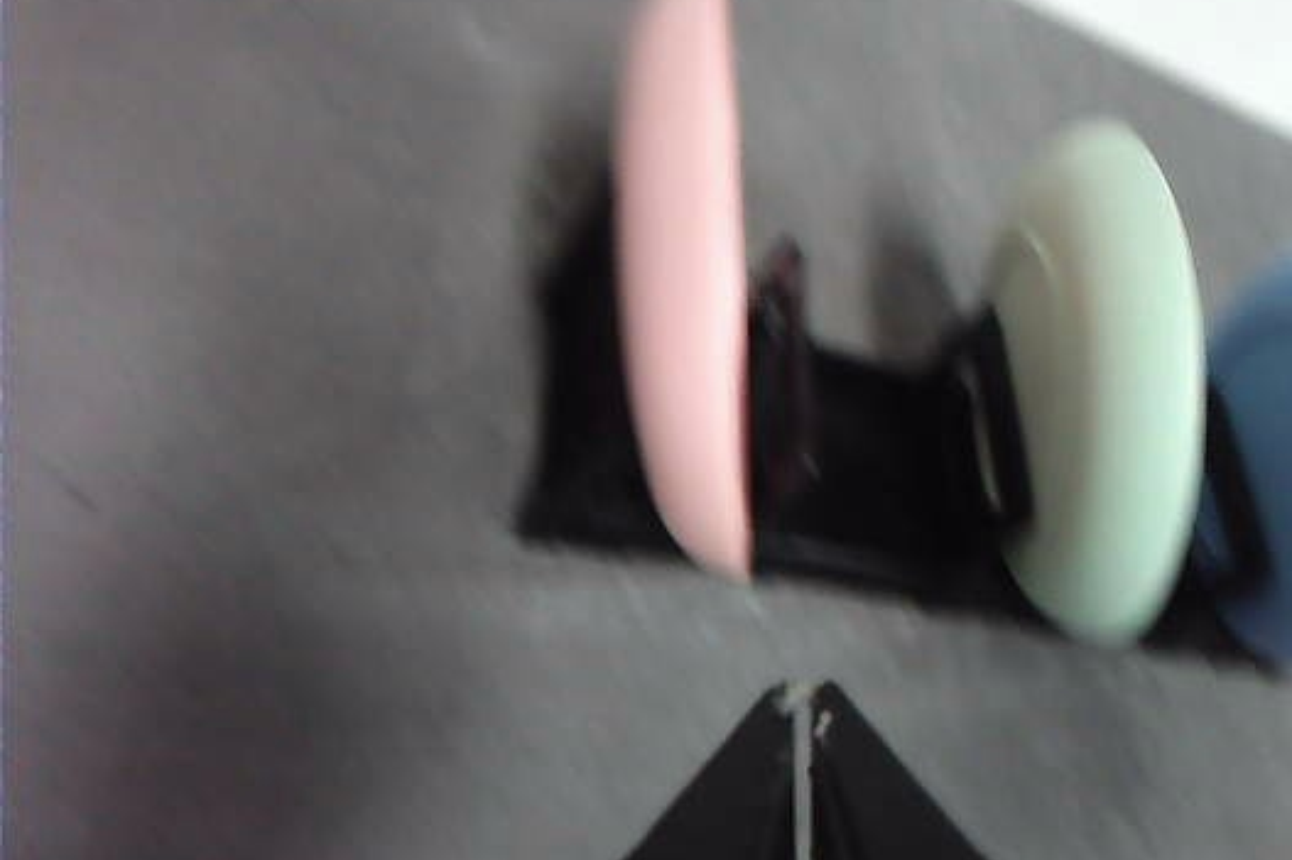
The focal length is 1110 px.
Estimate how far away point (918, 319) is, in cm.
56.0
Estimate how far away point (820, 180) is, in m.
0.573
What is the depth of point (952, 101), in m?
0.677
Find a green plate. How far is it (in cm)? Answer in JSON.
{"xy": [1092, 275], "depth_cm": 35.9}
